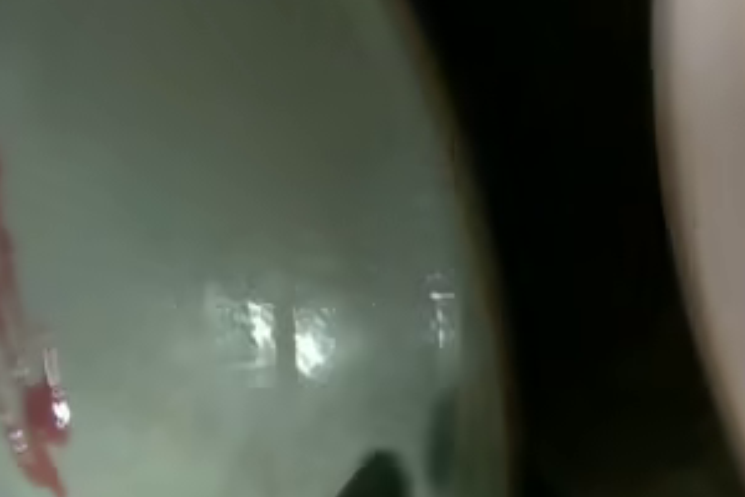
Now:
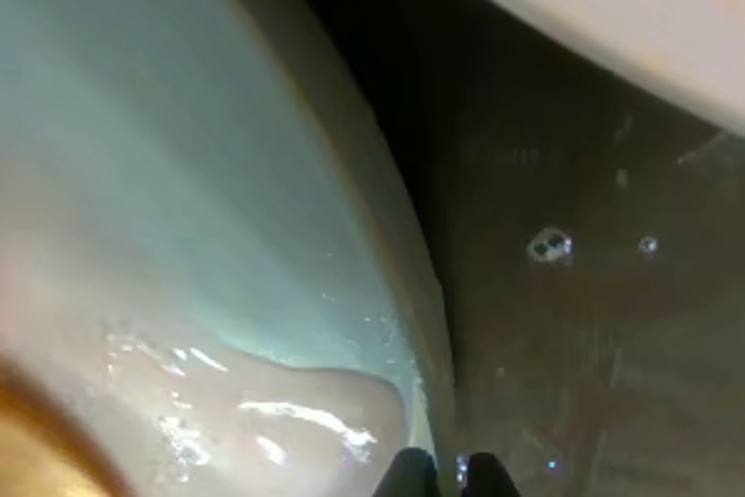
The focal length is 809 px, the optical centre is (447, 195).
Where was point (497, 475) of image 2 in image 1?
on the gripper
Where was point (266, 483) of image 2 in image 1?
out of view
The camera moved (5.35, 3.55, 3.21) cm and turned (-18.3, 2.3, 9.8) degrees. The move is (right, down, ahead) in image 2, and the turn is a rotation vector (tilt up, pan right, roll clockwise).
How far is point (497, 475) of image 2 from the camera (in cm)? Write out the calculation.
Match in image 1: it moves with the camera, so can't triangulate
Depth by eye ≈ 8.4 cm
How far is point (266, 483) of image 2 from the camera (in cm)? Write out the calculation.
Match in image 1: out of view, so can't triangulate
Depth by eye ≈ 12.3 cm
